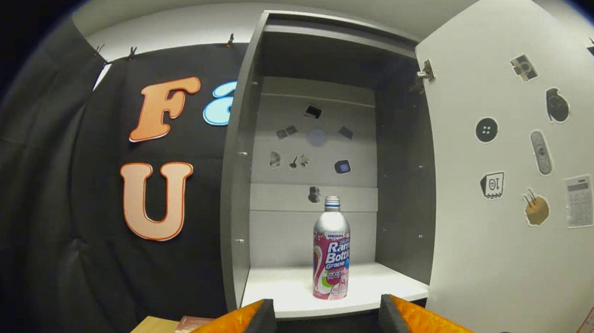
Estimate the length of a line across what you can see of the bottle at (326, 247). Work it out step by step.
Real size ≈ 5.8 cm
Opposite edges: (313, 247), (348, 247)
Size in the image = 348 - 313 = 35 px
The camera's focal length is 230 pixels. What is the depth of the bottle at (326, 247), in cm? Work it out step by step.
Depth = focal length × real size / size in the image = 230 × 5.8 / 35 = 38.1 cm
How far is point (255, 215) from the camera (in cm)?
56.8
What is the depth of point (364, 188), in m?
0.640
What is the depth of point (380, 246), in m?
0.613
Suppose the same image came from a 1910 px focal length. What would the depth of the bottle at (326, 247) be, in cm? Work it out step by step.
Depth = focal length × real size / size in the image = 1910 × 5.8 / 35 = 316.5 cm
